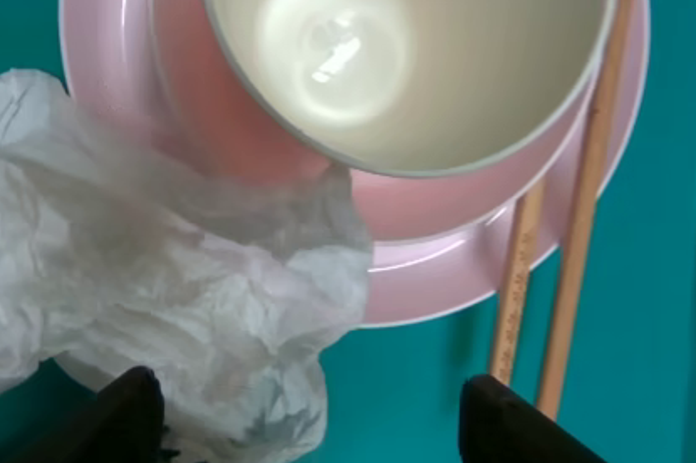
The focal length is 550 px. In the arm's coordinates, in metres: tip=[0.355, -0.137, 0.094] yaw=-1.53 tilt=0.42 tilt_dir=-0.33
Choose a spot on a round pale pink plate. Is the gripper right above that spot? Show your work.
Round pale pink plate: pixel (436, 275)
Where the gripper would land: (278, 315)
Gap right in the image ≈ 0.057 m
Gap up in the image ≈ 0.004 m
Image right, in the arm's axes = (cos(yaw), sin(yaw)) = (cos(-1.53), sin(-1.53)) = (0.041, -0.999)
Image up, in the arm's axes = (-sin(yaw), cos(yaw)) = (0.999, 0.041)
Move = gap right × image right + gap up × image up = 0.057 × (0.041, -0.999) + 0.004 × (0.999, 0.041) = (0.006, -0.057) m
New position = tip + move = (0.355, -0.137) + (0.006, -0.057) = (0.361, -0.194) m
Distance to move = √(0.006² + (-0.057)²) = 0.057 m
Lined up (within 0.02 m)? 0.057 ≥ 0.02, so no
